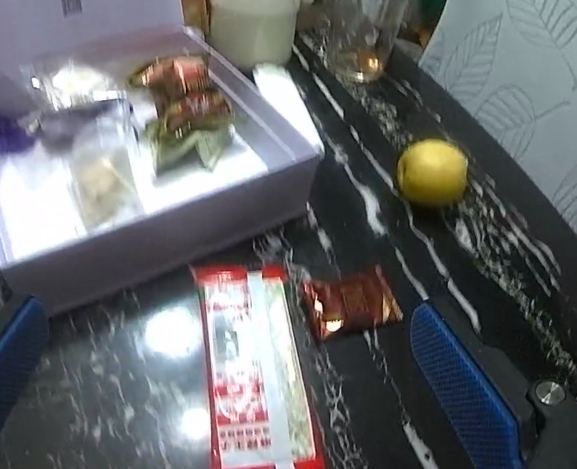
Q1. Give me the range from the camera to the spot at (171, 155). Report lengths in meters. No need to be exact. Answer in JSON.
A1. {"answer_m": 0.34}

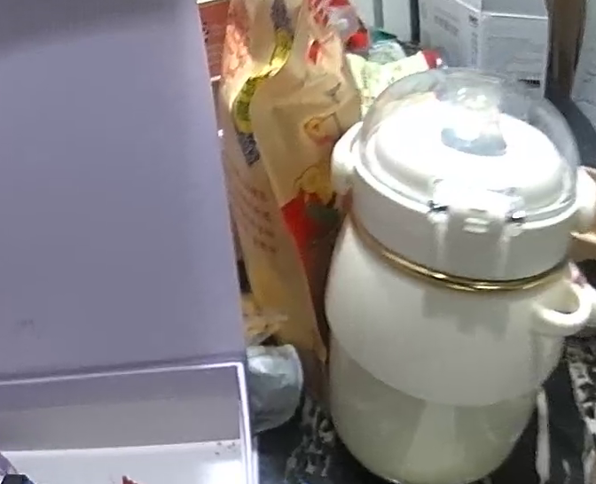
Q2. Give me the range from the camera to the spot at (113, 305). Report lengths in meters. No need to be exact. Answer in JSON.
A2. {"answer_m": 0.21}

